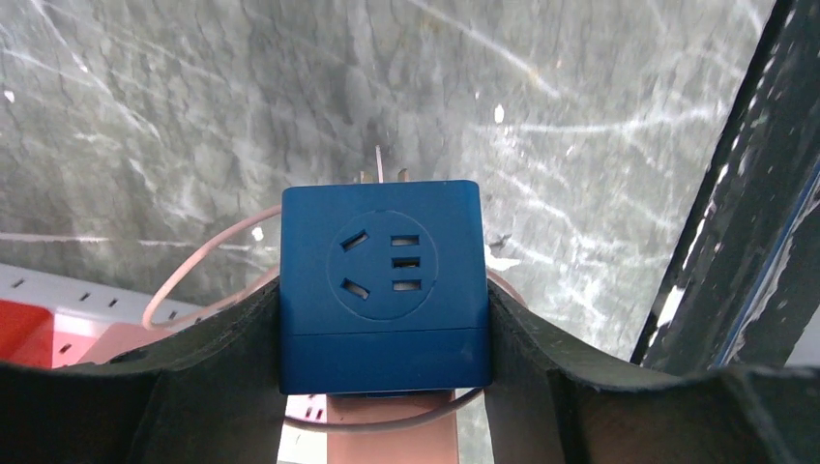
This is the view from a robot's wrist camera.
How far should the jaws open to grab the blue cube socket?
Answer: 2.2 in
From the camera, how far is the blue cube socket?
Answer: 4.5 in
